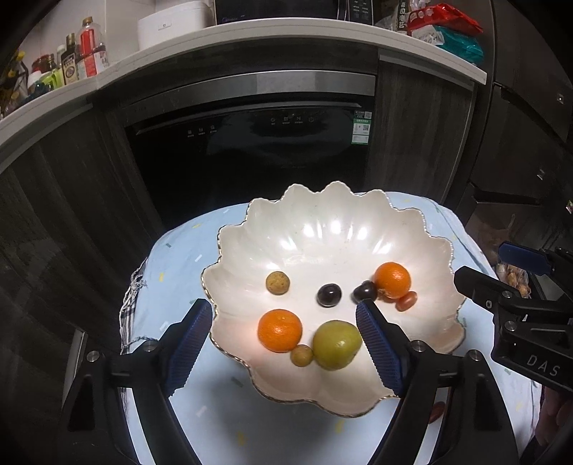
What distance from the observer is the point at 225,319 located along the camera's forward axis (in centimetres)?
18.9

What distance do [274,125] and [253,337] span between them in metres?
0.416

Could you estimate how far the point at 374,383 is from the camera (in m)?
0.160

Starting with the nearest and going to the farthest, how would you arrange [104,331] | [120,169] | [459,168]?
[104,331]
[120,169]
[459,168]

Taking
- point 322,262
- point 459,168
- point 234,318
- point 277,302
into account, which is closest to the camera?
point 234,318

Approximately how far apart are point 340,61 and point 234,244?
1.364 ft

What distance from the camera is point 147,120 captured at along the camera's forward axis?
0.374 meters

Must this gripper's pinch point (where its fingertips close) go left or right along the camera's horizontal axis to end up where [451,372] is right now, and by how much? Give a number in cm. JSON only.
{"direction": "right", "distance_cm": 5.9}

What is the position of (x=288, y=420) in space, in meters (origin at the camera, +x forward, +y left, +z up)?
(0.162, -0.005, -0.172)

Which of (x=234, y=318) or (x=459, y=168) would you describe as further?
(x=459, y=168)

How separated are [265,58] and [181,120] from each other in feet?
0.732

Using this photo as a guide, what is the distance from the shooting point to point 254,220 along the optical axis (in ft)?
0.900

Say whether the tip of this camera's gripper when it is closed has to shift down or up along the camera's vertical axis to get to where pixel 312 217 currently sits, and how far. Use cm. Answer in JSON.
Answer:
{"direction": "up", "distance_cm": 7.2}

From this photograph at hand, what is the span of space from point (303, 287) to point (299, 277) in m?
0.015

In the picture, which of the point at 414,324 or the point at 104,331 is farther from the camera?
the point at 104,331

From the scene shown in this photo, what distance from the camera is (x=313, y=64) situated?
0.328 m

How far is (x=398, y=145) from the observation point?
0.467m

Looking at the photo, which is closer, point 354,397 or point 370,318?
point 370,318

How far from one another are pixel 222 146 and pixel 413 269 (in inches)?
17.77

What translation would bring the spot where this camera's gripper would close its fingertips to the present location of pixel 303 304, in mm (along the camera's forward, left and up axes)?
(117, -23, -36)

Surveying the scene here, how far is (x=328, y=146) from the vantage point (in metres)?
0.474

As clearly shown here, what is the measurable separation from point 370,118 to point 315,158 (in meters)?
0.169

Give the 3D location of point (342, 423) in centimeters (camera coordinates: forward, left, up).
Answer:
(15.6, -5.7, -17.6)

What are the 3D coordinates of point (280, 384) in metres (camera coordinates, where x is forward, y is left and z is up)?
(0.151, 0.003, -0.113)

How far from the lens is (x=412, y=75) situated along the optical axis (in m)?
0.324

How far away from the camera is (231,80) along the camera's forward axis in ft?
1.121

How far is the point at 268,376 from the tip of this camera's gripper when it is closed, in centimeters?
7.9
